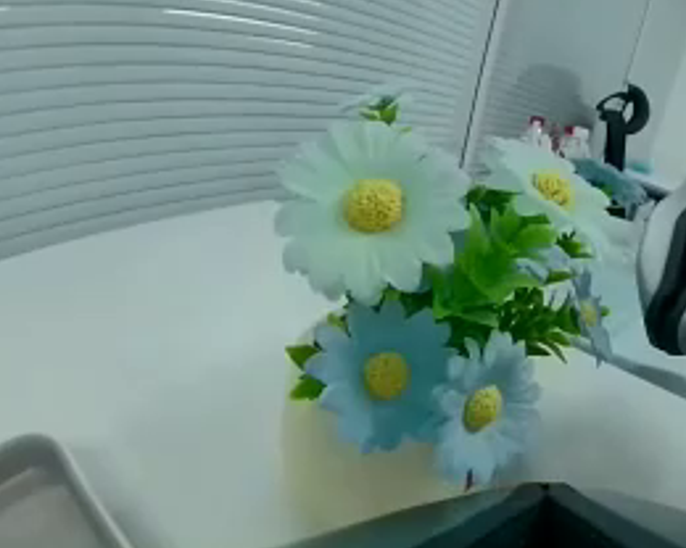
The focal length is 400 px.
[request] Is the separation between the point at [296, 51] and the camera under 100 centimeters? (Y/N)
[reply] Y.
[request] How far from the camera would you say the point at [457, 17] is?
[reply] 73.7 centimeters.
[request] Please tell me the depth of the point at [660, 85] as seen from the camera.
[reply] 170.2 centimeters.
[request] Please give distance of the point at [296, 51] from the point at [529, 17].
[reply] 64.0 centimeters.
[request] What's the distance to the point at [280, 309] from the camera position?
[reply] 35.4 centimeters.
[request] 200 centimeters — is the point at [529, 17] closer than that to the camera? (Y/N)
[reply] Y.
